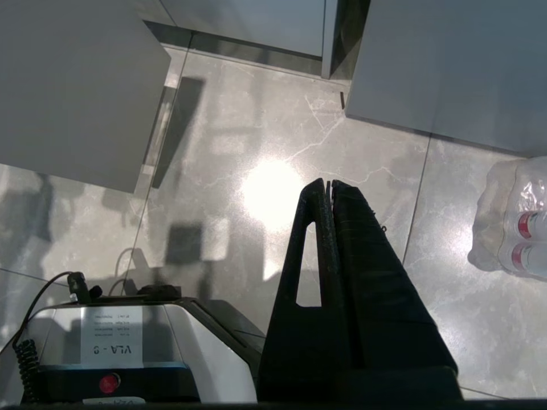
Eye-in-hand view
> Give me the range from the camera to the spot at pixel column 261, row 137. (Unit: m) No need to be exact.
0.82 m or so.
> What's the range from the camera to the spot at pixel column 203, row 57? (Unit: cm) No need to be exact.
I'd say 85 cm.
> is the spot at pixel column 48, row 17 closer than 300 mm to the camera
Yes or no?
No
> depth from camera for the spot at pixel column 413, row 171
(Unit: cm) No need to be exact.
Roughly 78 cm from the viewpoint.
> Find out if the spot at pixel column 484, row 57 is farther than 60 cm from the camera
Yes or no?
No
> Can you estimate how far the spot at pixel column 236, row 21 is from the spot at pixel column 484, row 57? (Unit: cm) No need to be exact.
Somewhere around 44 cm.
